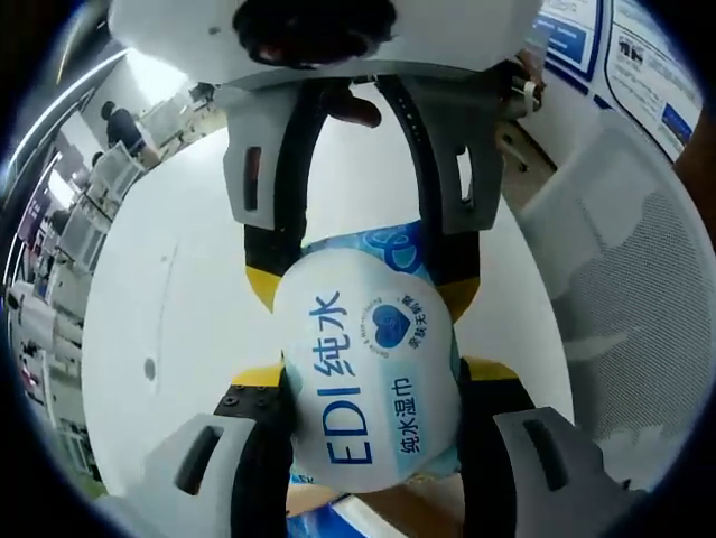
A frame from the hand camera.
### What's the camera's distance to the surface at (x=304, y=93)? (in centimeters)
6.0 cm

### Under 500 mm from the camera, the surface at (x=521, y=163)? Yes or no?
no

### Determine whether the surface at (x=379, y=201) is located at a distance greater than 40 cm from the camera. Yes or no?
no

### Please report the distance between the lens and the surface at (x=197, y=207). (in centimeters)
39.1 cm

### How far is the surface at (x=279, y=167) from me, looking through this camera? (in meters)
0.076 m

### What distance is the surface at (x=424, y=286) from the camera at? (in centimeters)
9.2 cm

